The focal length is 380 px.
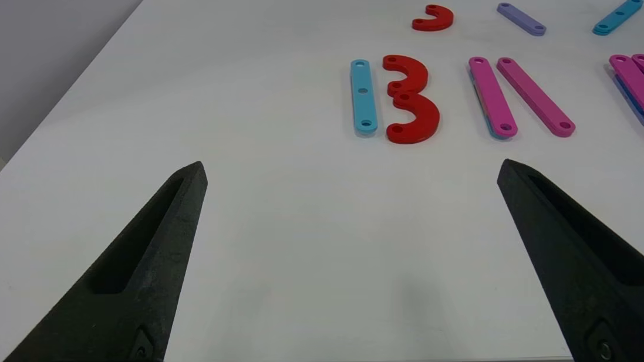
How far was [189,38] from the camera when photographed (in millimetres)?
491

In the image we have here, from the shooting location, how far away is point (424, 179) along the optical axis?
29.3cm

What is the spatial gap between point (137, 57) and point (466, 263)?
44.0cm

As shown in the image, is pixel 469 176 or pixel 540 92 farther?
pixel 540 92

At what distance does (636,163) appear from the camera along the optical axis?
28.9cm

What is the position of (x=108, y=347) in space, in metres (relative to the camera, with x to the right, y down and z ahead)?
(-0.037, 0.029, 0.066)

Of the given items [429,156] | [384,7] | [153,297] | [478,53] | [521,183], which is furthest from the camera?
[384,7]

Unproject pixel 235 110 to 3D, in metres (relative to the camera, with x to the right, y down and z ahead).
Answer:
(-0.085, -0.069, 0.372)

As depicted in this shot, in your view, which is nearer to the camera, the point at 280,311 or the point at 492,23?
the point at 280,311

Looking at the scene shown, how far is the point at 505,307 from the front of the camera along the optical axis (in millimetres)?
219

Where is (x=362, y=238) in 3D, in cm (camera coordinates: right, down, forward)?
(2.8, 3.9, 25.9)

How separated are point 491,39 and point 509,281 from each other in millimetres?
315

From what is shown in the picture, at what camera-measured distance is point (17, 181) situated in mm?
323

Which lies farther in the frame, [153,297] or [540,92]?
[540,92]

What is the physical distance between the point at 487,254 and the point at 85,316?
233 millimetres

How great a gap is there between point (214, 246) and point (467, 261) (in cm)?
16.9

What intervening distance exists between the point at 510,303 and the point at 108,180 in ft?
1.029

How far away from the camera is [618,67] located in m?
0.364

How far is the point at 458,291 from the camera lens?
0.228 meters

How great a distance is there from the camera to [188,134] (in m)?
0.351

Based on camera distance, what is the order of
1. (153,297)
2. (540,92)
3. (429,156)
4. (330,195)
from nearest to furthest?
(153,297) → (330,195) → (429,156) → (540,92)

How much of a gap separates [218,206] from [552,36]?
1.359 feet

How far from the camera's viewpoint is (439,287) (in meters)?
0.231
